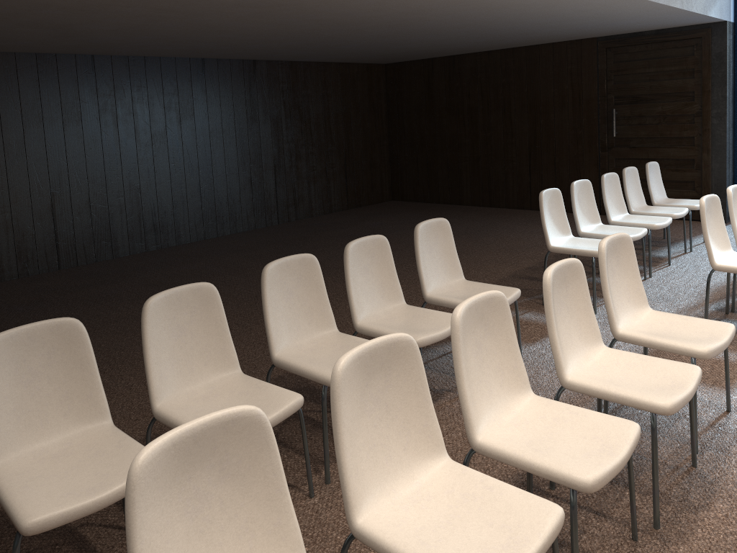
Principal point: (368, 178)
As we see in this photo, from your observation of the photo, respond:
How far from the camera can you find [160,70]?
26.5 feet

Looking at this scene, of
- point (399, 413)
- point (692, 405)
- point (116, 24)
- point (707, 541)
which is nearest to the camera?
point (399, 413)

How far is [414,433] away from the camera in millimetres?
1989

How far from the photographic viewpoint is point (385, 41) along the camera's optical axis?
305 inches

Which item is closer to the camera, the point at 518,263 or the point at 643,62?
the point at 518,263

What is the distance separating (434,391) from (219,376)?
1.37 metres

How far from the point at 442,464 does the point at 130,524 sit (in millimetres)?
1004

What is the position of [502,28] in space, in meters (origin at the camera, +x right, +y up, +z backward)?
(1.50, 1.69, -7.10)

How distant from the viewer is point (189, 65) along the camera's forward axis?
331 inches

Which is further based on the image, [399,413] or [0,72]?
[0,72]

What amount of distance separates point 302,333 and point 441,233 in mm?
1290

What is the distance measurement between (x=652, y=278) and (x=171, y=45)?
17.9 ft

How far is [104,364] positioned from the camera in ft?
14.0

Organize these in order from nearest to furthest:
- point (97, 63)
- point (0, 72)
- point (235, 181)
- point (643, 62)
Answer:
point (0, 72) → point (97, 63) → point (643, 62) → point (235, 181)

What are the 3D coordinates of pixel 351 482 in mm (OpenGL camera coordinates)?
(-47, -843, -1755)

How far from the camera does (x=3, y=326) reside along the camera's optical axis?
523 centimetres

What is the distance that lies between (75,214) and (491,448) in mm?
6547

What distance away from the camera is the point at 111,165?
7.66 meters

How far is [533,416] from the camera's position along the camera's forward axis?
2.30 meters

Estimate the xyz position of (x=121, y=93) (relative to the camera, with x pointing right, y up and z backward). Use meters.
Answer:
(-3.02, 1.04, -7.73)

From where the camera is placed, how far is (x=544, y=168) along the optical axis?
935 cm

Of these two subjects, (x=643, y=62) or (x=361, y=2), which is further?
(x=643, y=62)

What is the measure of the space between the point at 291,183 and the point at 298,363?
6958mm
